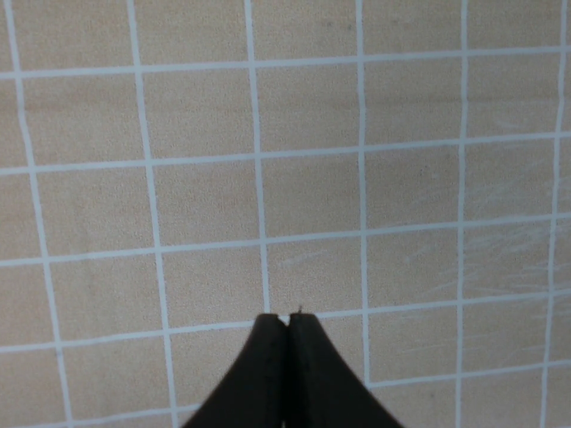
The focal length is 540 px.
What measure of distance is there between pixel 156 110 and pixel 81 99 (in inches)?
1.17

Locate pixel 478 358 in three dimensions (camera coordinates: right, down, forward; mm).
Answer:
(96, 72, 270)

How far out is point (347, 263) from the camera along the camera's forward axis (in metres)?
0.250

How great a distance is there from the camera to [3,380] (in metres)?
0.235

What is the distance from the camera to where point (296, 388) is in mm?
90

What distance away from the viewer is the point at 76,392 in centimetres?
24.1

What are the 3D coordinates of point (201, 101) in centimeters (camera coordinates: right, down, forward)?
(-3.5, -4.7, 22.6)

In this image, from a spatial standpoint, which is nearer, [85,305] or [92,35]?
[92,35]

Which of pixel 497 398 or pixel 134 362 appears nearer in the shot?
pixel 134 362

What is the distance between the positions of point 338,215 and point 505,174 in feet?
0.267

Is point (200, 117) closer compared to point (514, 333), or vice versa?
point (200, 117)

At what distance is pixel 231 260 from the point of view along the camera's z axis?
24.1 cm

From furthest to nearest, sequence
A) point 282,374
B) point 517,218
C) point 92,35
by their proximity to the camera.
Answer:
1. point 517,218
2. point 92,35
3. point 282,374

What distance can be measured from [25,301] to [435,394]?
7.80 inches

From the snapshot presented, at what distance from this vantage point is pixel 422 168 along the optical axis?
0.247 m

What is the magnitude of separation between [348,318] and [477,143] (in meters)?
0.101

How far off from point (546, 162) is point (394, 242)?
3.20 inches

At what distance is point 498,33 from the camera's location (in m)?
0.241

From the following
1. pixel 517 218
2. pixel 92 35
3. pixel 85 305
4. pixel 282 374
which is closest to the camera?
pixel 282 374

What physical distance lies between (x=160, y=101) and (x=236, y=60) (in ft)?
0.118

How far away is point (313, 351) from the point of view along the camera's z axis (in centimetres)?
9.6

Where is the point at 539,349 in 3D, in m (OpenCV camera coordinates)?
(0.129, 0.069, 0.275)

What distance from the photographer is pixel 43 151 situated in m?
0.220
